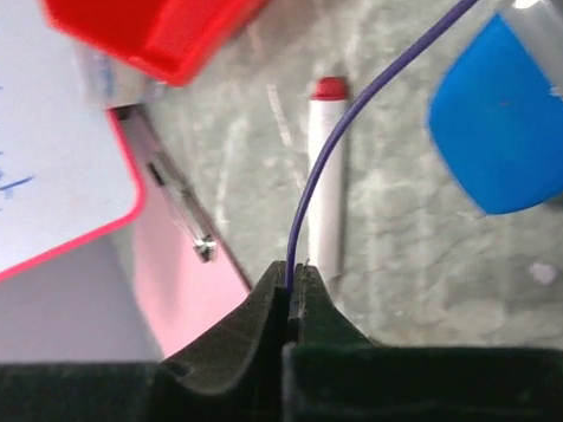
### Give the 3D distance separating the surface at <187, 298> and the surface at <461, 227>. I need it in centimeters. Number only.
34.2

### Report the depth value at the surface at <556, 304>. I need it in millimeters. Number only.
147

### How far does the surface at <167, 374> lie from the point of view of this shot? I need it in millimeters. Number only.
37

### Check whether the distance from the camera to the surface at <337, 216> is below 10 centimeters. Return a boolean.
false

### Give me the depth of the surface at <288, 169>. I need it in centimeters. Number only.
25.5

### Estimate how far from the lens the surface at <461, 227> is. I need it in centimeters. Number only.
17.0

